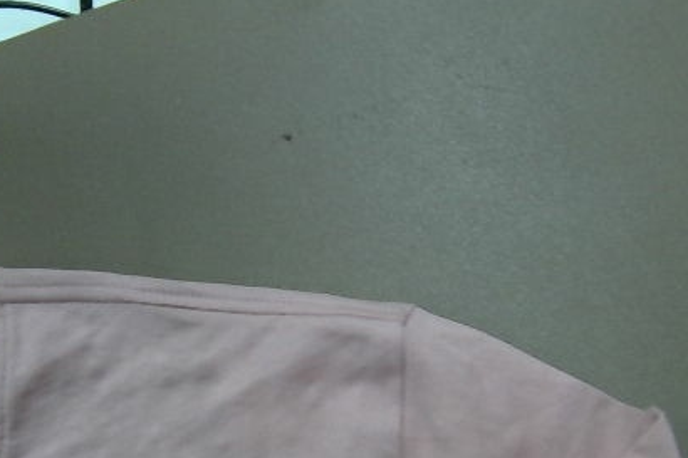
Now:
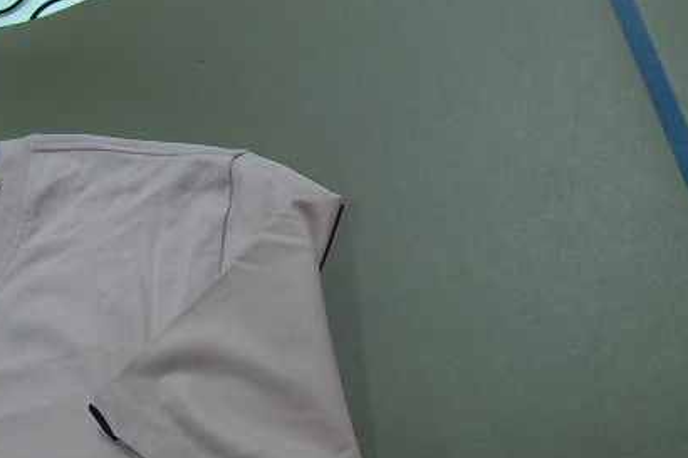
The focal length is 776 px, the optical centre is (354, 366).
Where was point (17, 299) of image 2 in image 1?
out of view
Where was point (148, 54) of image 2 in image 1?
[189, 125]
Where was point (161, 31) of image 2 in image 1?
[207, 84]
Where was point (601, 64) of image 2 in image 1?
out of view
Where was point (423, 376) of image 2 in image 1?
out of view
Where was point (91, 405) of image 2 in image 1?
out of view
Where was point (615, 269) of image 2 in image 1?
out of view
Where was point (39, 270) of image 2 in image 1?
out of view
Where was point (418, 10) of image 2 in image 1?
[660, 66]
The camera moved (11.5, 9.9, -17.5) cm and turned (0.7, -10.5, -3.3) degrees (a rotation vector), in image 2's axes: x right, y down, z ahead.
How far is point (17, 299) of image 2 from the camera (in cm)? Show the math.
Same point in image 1: out of view, so can't triangulate
Depth ≈ 40.5 cm
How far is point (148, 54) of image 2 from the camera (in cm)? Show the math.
Same point in image 1: (189, 125)
Lens distortion: small
With the camera's turn undone = (189, 125) rotated by (-0.7, 10.5, 3.3) degrees = (347, 135)
Shift in x = 347 − 148 = 199 px
Pixels from centre = 347 − 354 = -7 px
Depth = (focal length × move right − pixels from centre × move ahead) / shift = (776 × 11.5 − (-7) × (-17.5)) / 199 = (8924 − 122.5) / 199 = 8801.5 / 199 = 44.2 cm
